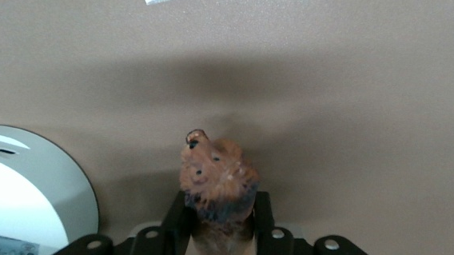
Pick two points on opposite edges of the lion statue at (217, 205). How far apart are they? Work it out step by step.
True size ≈ 3.0 cm
Endpoints: (185, 205), (253, 205)
Size in the image = 253 - 185 = 68 px
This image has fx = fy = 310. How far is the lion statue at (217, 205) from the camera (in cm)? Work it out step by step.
Distance = focal length * true size / size in the image = 310 * 3.0 / 68 = 13.7 cm
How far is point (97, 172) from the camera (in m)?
0.19
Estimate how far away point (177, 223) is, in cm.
12.8
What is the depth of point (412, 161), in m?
0.20
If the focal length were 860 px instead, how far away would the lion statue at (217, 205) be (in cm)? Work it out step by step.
Distance = focal length * true size / size in the image = 860 * 3.0 / 68 = 37.9 cm
